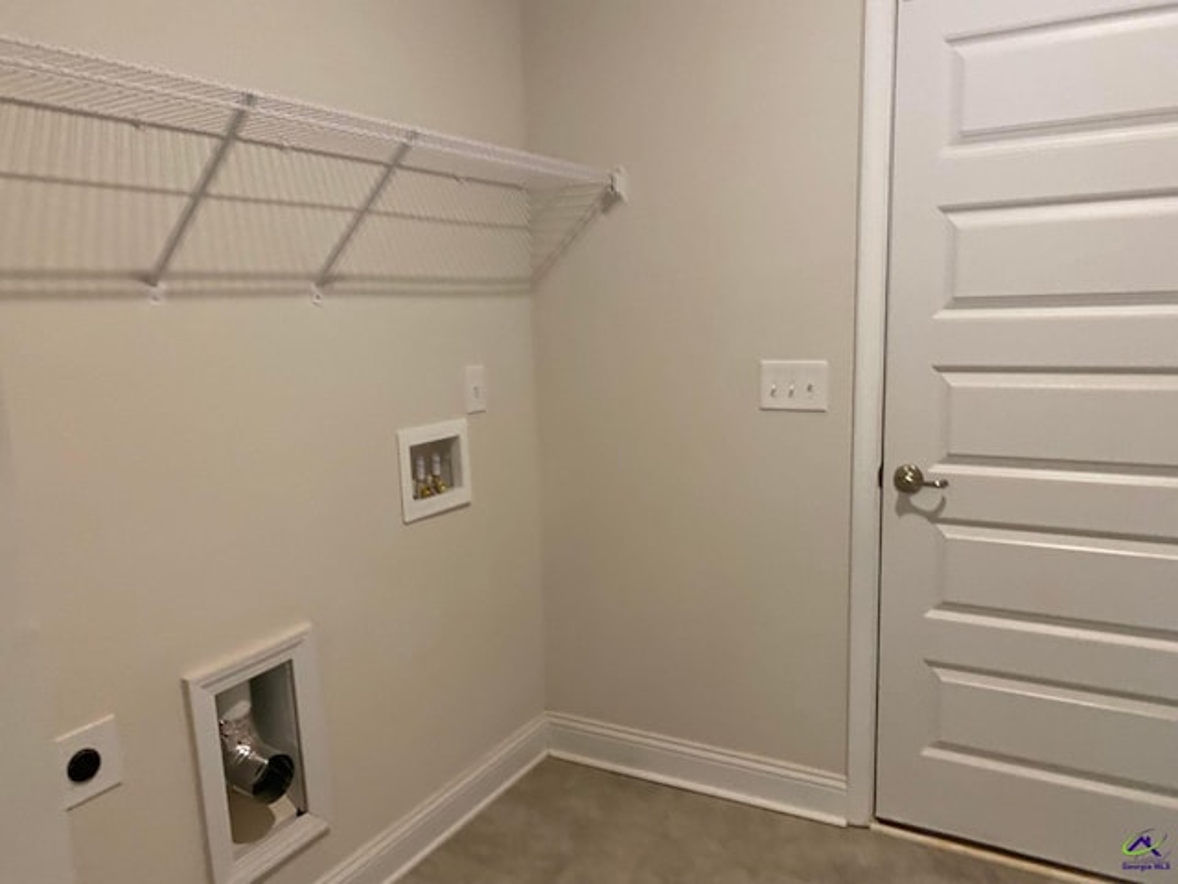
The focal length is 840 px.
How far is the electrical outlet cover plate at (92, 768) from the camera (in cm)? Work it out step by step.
Opposite edges: (113, 715), (65, 809)
Actual size ≈ 17.4 cm
Size in the image = √((113 - 65)² + (809 - 715)²) = 106 px
Distance from the camera = focal length · actual size / size in the image = 840 · 17.4 / 106 = 137.9 cm
